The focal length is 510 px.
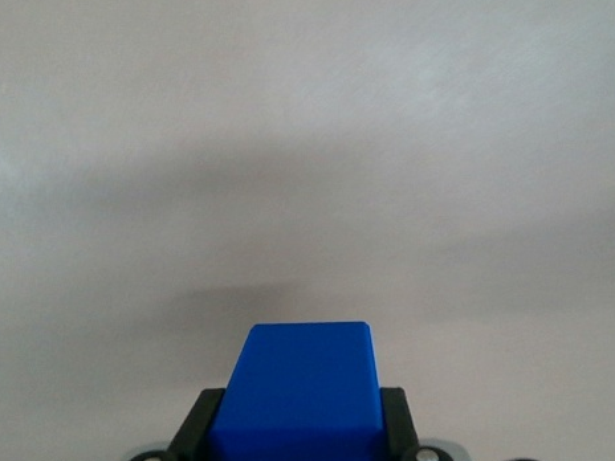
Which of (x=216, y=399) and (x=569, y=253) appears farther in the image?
(x=569, y=253)

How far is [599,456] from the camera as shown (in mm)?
320

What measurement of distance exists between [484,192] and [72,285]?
25.2 centimetres

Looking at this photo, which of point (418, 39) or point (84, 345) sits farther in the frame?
point (84, 345)

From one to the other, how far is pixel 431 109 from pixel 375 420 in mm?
200

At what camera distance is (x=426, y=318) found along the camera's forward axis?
30.8cm

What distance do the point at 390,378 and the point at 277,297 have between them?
0.286ft

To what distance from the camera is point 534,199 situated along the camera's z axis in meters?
0.289

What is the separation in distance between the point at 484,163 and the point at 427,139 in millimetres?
36

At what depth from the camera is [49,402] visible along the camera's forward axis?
0.333 m

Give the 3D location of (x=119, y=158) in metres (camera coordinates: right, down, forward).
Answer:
(-0.107, -0.041, 0.298)

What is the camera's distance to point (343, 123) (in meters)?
0.287

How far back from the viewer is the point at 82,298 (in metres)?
0.318

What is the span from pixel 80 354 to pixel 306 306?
0.145 metres

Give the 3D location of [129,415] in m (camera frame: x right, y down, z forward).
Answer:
(-0.113, 0.118, 0.332)

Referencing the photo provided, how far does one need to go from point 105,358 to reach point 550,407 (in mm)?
281

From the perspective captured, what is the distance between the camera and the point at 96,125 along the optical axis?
295mm

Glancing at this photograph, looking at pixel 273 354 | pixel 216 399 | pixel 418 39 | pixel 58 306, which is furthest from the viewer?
pixel 58 306

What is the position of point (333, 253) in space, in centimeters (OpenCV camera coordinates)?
(1.6, 1.4, 30.3)

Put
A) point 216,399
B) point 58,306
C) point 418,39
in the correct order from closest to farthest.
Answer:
point 216,399
point 418,39
point 58,306

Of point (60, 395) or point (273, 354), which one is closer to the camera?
point (273, 354)

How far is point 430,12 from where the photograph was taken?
0.272 meters

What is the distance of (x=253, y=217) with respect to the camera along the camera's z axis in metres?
0.301
